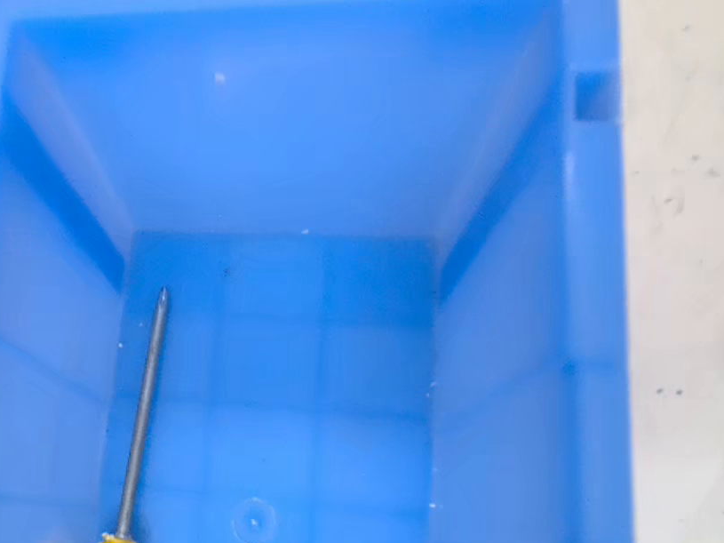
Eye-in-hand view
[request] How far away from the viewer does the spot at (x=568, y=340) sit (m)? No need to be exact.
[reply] 0.13 meters
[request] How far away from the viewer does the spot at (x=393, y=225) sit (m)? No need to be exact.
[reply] 0.25 meters
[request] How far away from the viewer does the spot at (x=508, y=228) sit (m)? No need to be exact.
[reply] 0.18 meters
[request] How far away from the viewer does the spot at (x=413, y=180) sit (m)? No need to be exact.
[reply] 0.22 meters
